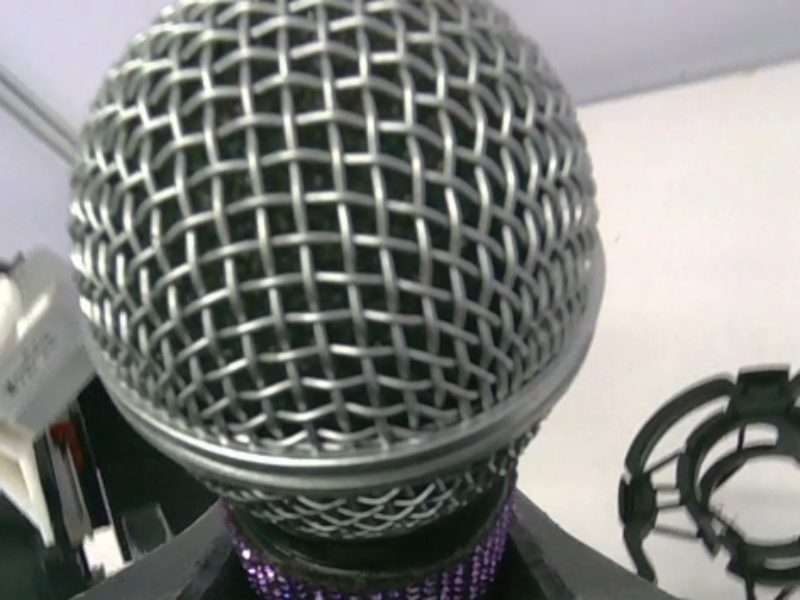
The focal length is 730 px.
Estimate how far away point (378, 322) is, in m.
0.07
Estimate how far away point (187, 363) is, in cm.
7.0
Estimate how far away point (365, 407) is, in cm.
7.1
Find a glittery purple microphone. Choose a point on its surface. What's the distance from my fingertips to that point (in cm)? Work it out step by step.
Where the fingertips would meet: pixel (370, 484), depth ≈ 14.9 cm
Glittery purple microphone: pixel (339, 255), depth ≈ 6.5 cm
Forward = object depth - fingertip depth = 6.5 - 14.9 = -8.4 cm
Right of the fingertips ≈ -0.2 cm
Down from the fingertips ≈ -3.1 cm
Straight-line distance = √(forward² + right² + down²) = √((-8.4)² + (-0.2)² + (-3.1)²) = 9.0 cm
